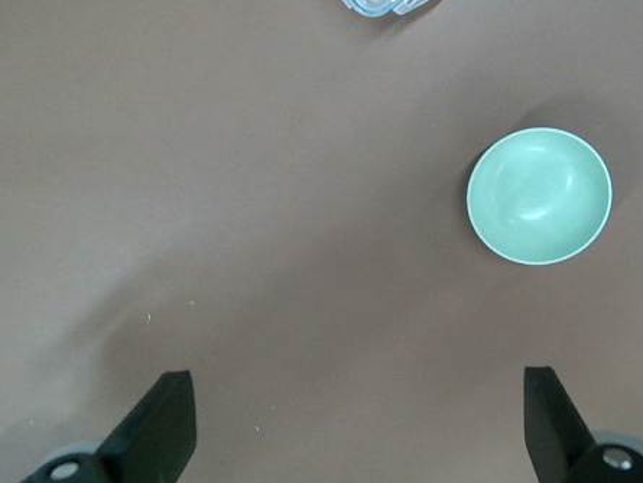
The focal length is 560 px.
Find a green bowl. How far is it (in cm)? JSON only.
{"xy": [538, 195], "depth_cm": 56.0}
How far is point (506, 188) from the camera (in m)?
0.56
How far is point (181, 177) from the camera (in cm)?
60.3
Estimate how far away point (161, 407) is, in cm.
12.9
